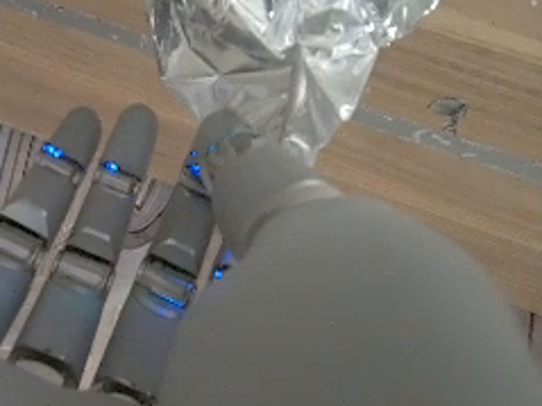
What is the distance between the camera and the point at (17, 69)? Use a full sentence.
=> Along the camera's viewing axis, the point at (17, 69) is 32.5 cm out.
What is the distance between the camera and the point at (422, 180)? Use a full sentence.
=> Along the camera's viewing axis, the point at (422, 180) is 32.8 cm out.
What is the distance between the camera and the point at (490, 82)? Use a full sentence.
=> Along the camera's viewing axis, the point at (490, 82) is 22.6 cm out.
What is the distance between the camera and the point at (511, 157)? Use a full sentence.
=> Along the camera's viewing axis, the point at (511, 157) is 27.7 cm out.
